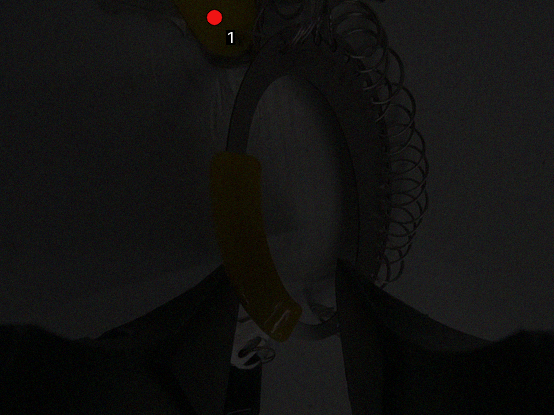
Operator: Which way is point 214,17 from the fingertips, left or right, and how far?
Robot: left: 2.4 cm
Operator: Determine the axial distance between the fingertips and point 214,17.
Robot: 3.8 cm
